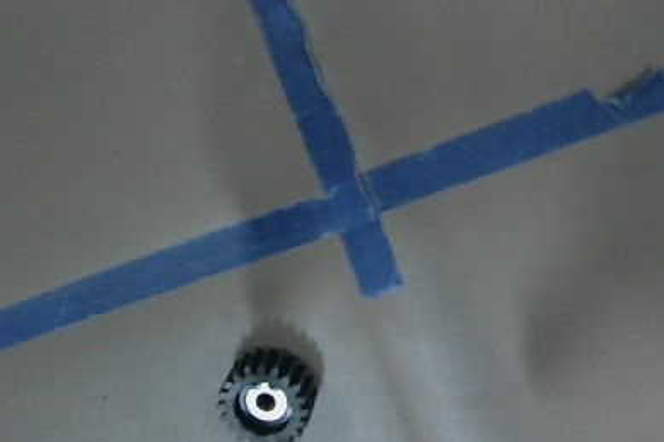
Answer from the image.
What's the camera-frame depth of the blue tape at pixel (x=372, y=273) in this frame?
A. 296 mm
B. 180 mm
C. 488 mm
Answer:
B. 180 mm
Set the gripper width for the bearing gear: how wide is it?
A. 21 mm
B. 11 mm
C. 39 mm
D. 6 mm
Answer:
A. 21 mm
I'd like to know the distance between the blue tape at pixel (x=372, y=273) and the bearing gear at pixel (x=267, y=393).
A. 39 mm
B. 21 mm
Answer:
A. 39 mm
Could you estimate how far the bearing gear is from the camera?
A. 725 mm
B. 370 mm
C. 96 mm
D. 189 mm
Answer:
D. 189 mm
